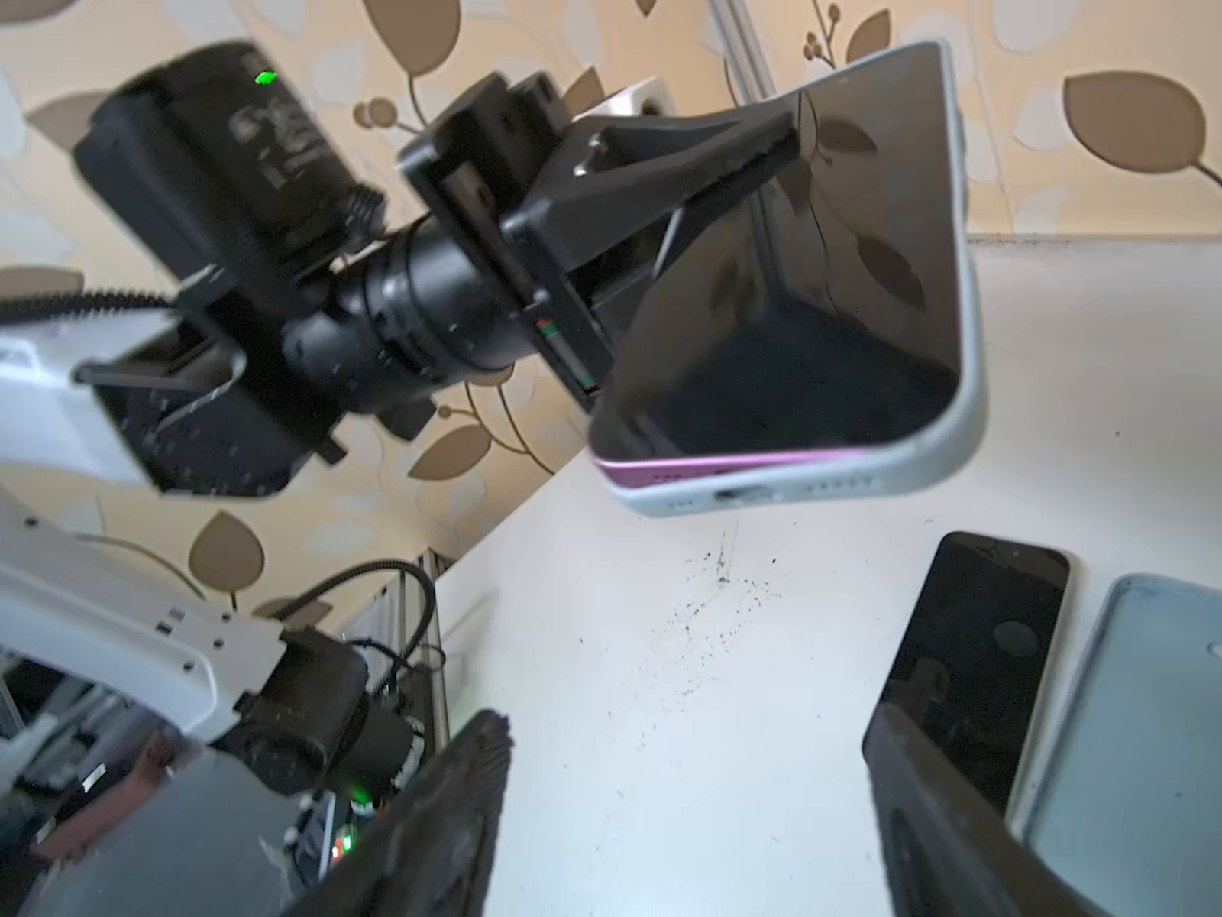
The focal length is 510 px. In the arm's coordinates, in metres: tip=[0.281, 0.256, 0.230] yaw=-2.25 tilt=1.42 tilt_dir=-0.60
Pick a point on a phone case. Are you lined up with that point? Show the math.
Phone case: at (1168, 807)
Spot straight below the gripper: below the image
Error right in the image ≈ 0.115 m
Error up in the image ≈ 0.039 m
Image right, in the arm's axes = (cos(yaw), sin(yaw)) = (cos(-2.25), sin(-2.25)) = (-0.628, -0.778)
Image up, in the arm's axes = (-sin(yaw), cos(yaw)) = (0.778, -0.628)
Move = error right × image right + error up × image up = 0.115 × (-0.628, -0.778) + 0.039 × (0.778, -0.628) = (-0.042, -0.114) m
Target = tip + move = (0.281, 0.256) + (-0.042, -0.114) = (0.239, 0.142) m
Distance to move = √((-0.042)² + (-0.114)²) = 0.121 m
Lined up (within 0.02 m)? 0.121 ≥ 0.02, so no
